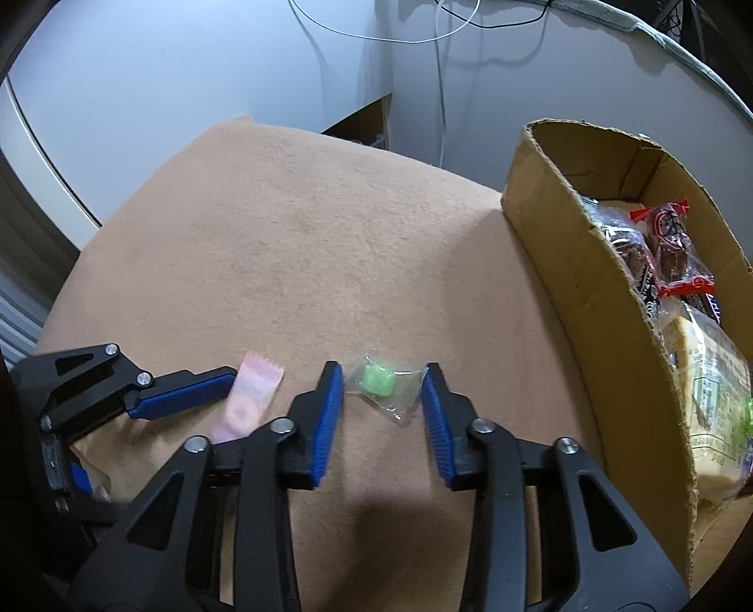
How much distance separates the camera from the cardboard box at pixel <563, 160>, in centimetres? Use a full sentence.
The cardboard box at pixel <563, 160> sits 13.9 centimetres from the camera.

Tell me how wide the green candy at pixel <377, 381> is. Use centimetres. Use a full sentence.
Edge to edge, the green candy at pixel <377, 381> spans 1.4 centimetres.

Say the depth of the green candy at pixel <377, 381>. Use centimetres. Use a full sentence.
The distance from the camera to the green candy at pixel <377, 381> is 12.2 centimetres.

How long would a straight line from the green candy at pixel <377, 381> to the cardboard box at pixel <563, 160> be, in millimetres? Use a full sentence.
As the crow flies, the green candy at pixel <377, 381> to the cardboard box at pixel <563, 160> is 168 millimetres.

